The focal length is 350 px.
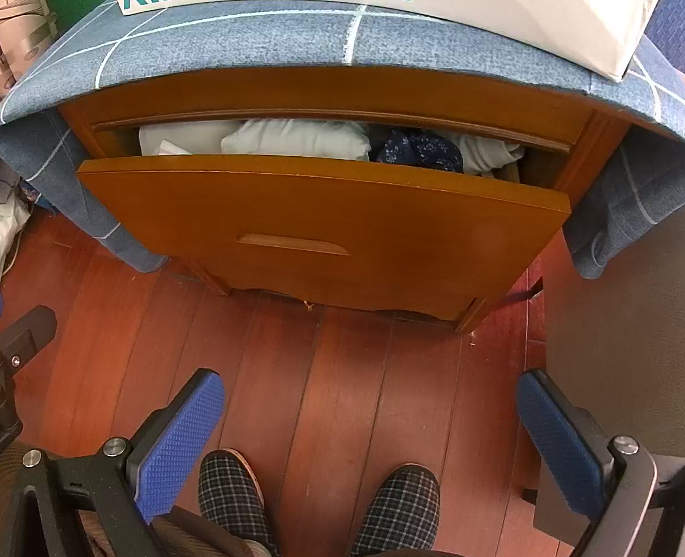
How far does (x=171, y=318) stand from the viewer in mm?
587

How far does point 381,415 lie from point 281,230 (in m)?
0.352

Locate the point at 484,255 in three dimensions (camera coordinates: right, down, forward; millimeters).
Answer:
(104, -17, 239)

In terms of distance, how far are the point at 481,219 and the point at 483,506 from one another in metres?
0.458

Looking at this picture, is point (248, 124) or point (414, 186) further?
point (248, 124)

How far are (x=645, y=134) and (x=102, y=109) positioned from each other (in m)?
0.382

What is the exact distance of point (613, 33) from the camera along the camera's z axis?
62 mm

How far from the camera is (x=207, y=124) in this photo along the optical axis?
0.762 ft

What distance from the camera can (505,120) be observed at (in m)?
0.166

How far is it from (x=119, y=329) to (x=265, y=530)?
0.465 m

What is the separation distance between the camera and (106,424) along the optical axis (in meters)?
0.509

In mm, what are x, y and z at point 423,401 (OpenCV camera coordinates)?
(121, 188, 495)

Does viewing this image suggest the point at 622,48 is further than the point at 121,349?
No

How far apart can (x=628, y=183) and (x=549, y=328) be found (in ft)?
0.974

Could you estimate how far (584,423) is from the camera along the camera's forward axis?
2.51 inches

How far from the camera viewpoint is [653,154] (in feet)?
0.406

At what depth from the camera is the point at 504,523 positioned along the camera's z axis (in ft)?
1.294

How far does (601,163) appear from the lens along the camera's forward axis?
163mm

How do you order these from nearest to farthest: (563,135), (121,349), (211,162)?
1. (563,135)
2. (211,162)
3. (121,349)

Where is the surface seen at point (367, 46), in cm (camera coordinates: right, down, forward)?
(0.7, -7.9, 9.9)

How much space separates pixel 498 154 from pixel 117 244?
1.356 feet

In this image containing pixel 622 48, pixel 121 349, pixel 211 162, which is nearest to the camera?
pixel 622 48
